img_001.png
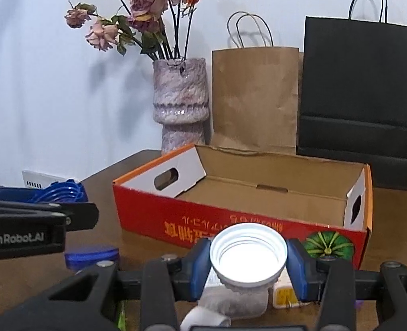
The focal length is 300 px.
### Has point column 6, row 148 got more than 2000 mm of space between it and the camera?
no

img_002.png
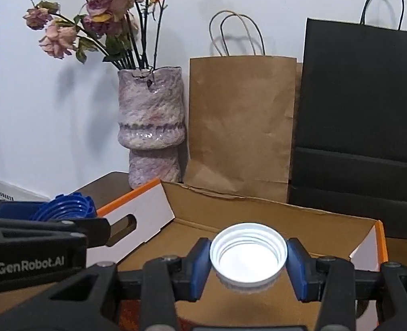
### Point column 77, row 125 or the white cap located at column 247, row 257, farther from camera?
point column 77, row 125

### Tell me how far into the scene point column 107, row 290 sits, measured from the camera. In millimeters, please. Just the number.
76

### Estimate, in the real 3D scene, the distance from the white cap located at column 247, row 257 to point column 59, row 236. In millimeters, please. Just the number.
85

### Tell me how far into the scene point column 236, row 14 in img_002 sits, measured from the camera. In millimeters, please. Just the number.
486

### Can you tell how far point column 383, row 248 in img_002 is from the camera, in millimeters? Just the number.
259

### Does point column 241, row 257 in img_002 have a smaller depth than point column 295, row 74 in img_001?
yes

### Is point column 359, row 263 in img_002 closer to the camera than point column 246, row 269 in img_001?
no

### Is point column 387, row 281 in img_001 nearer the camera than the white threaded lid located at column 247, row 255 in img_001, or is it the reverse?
point column 387, row 281 in img_001

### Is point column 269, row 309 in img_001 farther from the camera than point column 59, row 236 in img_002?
yes

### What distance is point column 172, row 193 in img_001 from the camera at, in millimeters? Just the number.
499

